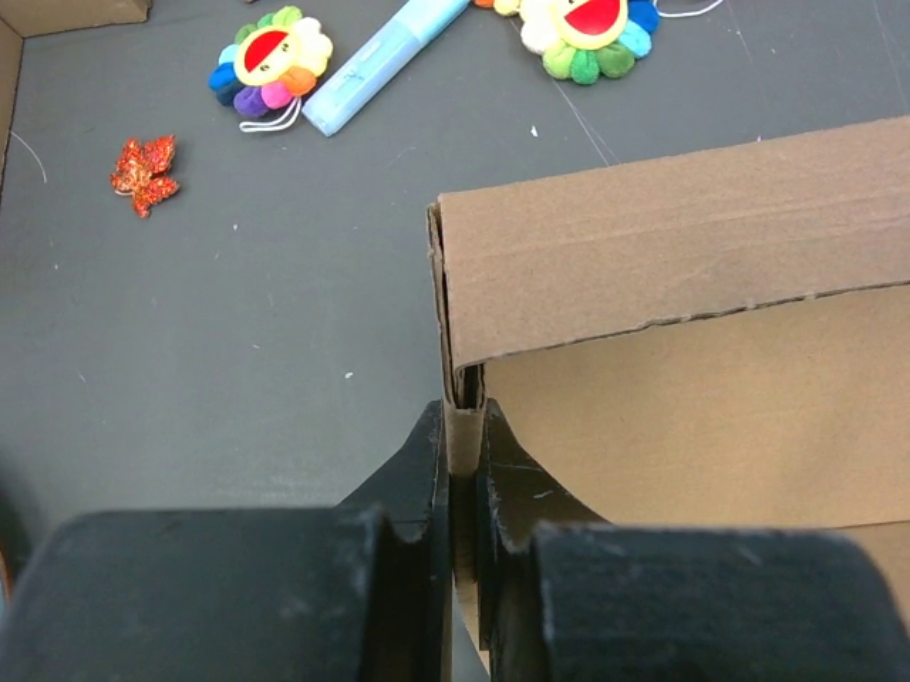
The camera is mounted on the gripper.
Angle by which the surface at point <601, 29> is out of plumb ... 70 degrees
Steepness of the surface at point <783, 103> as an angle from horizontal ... 0 degrees
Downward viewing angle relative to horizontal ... 75 degrees
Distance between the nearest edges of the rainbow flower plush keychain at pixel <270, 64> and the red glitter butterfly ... 3.2 cm
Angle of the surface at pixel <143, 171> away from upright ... 79 degrees
